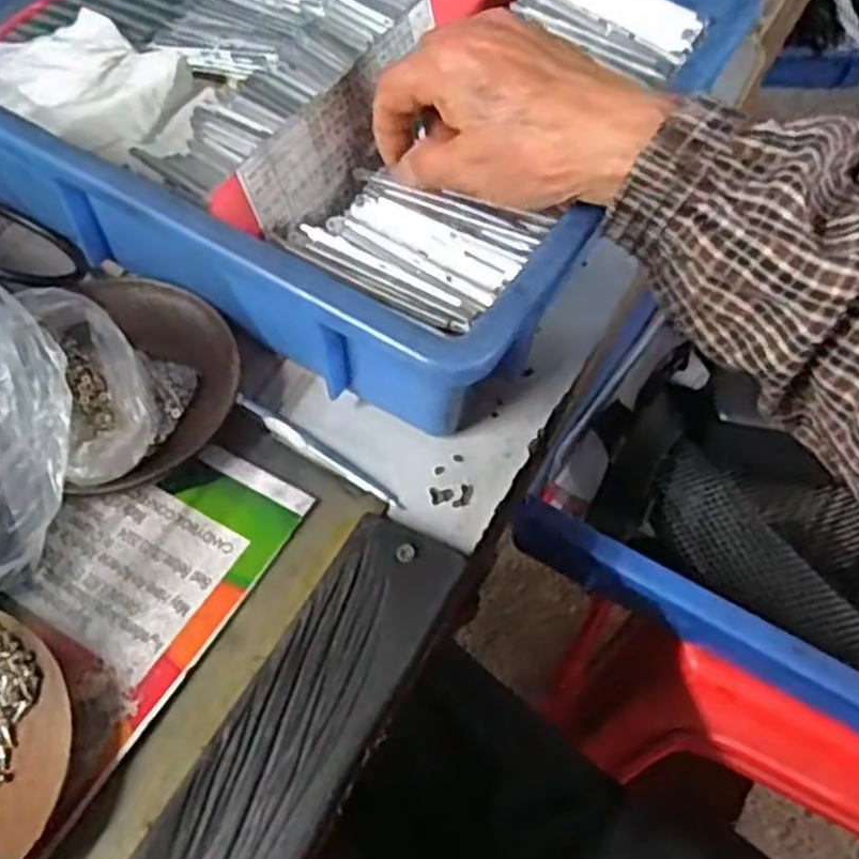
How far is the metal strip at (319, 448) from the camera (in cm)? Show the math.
Opposite edges: (239, 401), (399, 506)
True size ≈ 8.5 cm
Apparent size = √((399 - 239)² + (506 - 401)²) = 191 px
Focal length ≈ 800 px
Distance from the camera = focal length × true size / apparent size = 800 × 8.5 / 191 = 35.6 cm
